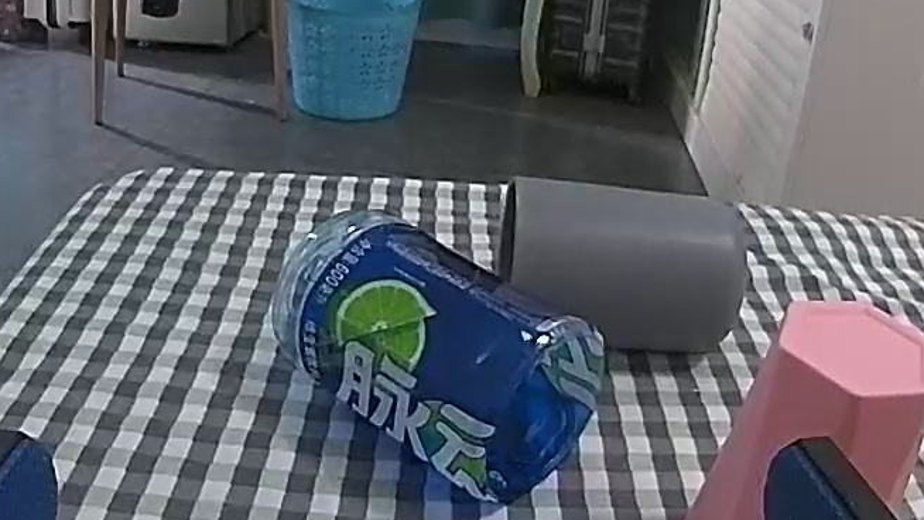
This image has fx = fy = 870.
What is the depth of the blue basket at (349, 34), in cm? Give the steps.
Real span ~ 30.1 cm
Edge pixels: (288, 47), (411, 47)
Span in the image = 411 - 288 = 123 px
Depth = focal length * real span / span in the image = 870 * 30.1 / 123 = 212.9 cm
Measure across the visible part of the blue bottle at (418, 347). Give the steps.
Real span ~ 12.0 cm
Edge pixels: (283, 272), (576, 436)
Span in the image = sqrt((576 - 283)**2 + (436 - 272)**2) = 336 px
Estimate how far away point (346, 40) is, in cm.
205.4
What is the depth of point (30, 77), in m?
2.360
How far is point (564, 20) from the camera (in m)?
2.396
